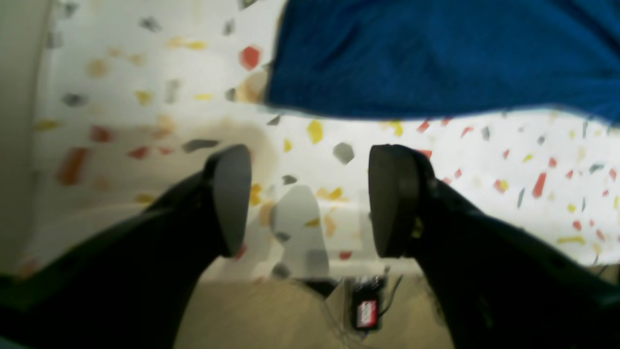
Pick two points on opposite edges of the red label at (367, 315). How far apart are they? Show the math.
Actual size ≈ 10.5 cm
Edges: (367, 300), (367, 327)
Apparent size = 327 - 300 = 27 px
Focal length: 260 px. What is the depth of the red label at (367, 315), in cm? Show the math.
Depth = focal length × actual size / apparent size = 260 × 10.5 / 27 = 101.1 cm
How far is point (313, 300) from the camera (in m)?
0.991
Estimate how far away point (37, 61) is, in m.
0.147
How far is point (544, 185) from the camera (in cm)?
20.5
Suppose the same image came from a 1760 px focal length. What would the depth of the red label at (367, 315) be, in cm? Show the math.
Depth = focal length × actual size / apparent size = 1760 × 10.5 / 27 = 684.4 cm
